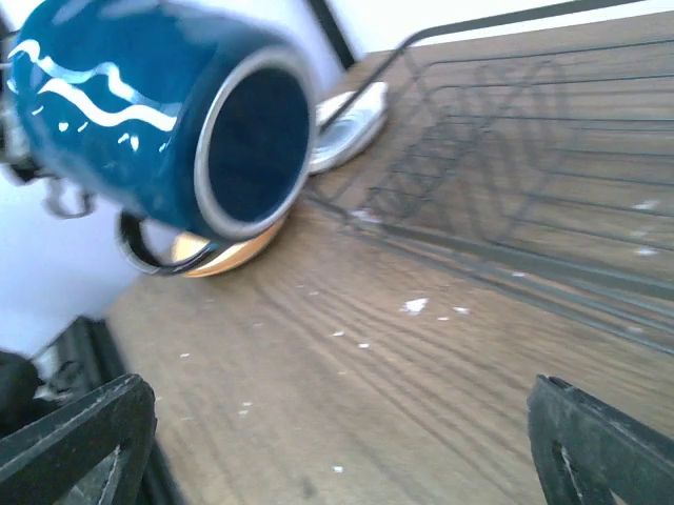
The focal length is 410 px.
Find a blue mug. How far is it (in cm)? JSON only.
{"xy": [174, 109], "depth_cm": 11.8}
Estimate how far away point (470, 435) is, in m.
0.273
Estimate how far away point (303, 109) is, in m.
0.161
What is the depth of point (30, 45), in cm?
13.7
